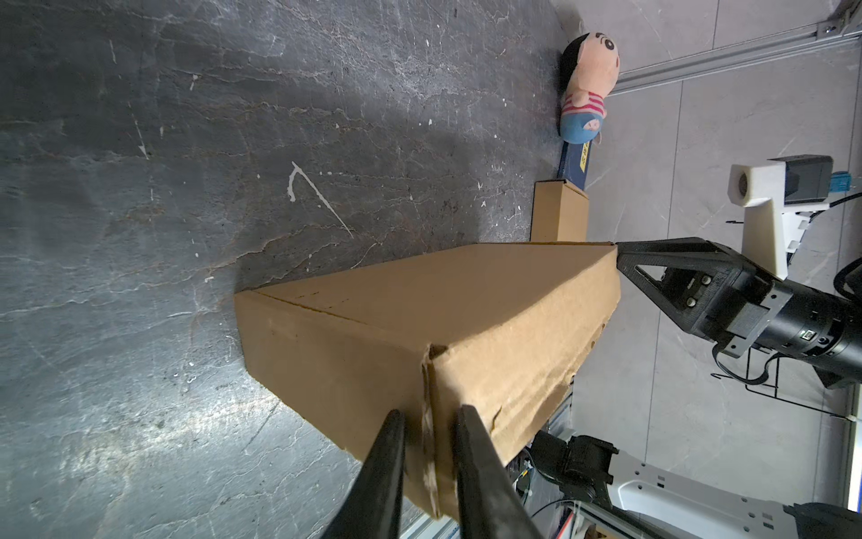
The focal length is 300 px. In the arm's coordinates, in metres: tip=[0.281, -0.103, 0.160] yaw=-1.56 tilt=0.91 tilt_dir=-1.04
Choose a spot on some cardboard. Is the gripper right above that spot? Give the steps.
Cardboard: pixel (474, 324)
Where the gripper would land: (427, 430)
Offset right in the image ≈ 0.020 m
Offset up in the image ≈ 0.028 m
Image right, in the arm's axes = (cos(yaw), sin(yaw)) = (cos(-1.56), sin(-1.56)) = (0.011, -1.000)
Image up, in the arm's axes = (-sin(yaw), cos(yaw)) = (1.000, 0.011)
Move = offset right × image right + offset up × image up = 0.020 × (0.011, -1.000) + 0.028 × (1.000, 0.011) = (0.028, -0.020) m
Target = tip + move = (0.281, -0.103) + (0.028, -0.020) = (0.309, -0.123) m
Distance to move = √(0.028² + (-0.020)²) = 0.034 m
Lined up (within 0.02 m)? 0.034 ≥ 0.02, so no
